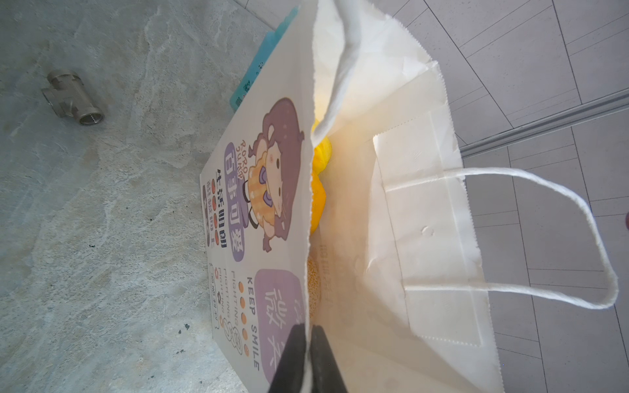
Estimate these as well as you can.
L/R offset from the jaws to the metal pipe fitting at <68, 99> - left: 24.2 cm
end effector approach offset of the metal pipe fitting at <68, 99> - 19.1 cm
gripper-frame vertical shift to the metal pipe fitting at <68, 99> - up: 7.9 cm
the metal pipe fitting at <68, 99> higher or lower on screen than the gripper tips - higher
